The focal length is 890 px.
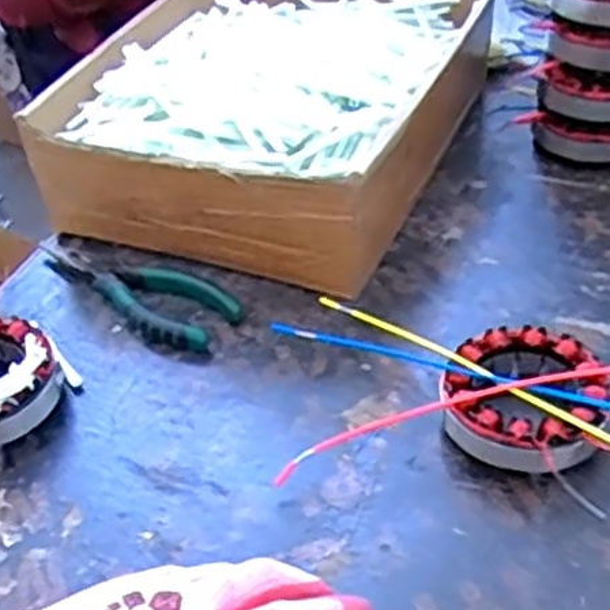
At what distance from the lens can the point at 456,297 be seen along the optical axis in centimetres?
56.3

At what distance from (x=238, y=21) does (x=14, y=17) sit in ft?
1.460

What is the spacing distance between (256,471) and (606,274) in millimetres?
268

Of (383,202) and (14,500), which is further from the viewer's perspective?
(383,202)

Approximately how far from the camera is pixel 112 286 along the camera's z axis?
569 millimetres

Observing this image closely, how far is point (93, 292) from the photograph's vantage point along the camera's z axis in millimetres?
576

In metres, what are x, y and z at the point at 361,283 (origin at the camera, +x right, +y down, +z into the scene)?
(0.036, -0.013, 0.574)

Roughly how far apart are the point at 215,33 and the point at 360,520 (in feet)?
1.368

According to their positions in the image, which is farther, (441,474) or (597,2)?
(597,2)

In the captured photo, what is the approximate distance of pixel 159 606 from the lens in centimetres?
31.7

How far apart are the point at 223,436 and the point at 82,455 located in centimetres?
7.7

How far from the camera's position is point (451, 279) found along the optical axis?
1.900 ft

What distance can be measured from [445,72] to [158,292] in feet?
0.804

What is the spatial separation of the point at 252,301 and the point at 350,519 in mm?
183

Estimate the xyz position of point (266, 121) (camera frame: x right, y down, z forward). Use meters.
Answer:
(-0.024, -0.114, 0.563)

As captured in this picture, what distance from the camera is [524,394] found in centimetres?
45.1

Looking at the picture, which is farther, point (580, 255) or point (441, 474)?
point (580, 255)

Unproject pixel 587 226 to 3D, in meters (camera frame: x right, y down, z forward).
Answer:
(0.194, -0.054, 0.617)

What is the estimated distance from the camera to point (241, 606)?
330mm

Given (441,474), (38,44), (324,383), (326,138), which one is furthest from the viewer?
(38,44)

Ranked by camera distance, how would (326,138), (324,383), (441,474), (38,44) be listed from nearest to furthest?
(441,474), (324,383), (326,138), (38,44)

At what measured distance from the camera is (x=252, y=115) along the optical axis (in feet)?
1.868

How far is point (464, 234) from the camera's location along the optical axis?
618 mm
